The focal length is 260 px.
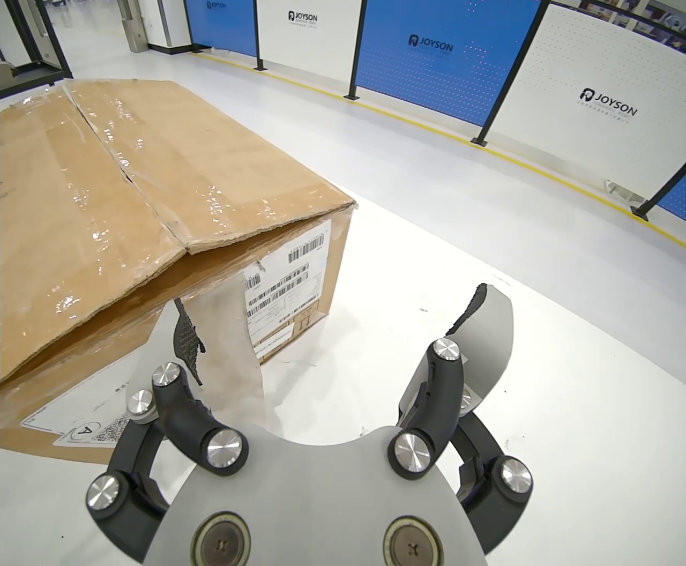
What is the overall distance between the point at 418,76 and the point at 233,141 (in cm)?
287.8

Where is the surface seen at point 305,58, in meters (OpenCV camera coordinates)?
(-0.253, -2.458, 2.770)

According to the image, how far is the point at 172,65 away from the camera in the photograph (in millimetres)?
2974

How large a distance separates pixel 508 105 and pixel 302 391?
9.376ft

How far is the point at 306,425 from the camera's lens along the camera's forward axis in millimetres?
239

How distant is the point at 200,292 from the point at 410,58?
9.920ft

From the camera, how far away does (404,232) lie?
0.42 metres

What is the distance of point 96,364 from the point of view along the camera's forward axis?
12.3 centimetres

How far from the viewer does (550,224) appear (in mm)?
1634

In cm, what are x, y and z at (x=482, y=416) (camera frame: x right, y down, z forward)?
(16.1, 14.6, 25.9)

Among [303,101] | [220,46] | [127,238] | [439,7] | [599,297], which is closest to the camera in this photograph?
[127,238]

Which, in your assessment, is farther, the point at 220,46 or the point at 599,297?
the point at 220,46

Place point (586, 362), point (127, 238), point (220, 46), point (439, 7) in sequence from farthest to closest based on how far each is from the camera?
point (220, 46), point (439, 7), point (586, 362), point (127, 238)

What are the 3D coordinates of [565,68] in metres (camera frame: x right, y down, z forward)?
(1.785, -1.562, 1.672)

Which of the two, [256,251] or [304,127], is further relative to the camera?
[304,127]

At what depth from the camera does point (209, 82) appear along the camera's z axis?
2655mm

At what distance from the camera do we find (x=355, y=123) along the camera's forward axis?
228.8 centimetres

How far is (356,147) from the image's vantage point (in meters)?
2.00

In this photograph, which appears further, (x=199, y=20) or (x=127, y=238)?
(x=199, y=20)

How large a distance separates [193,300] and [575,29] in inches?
112.91

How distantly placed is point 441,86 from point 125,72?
3.43 meters

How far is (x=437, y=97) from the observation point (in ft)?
7.61

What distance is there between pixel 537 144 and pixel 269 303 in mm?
2923
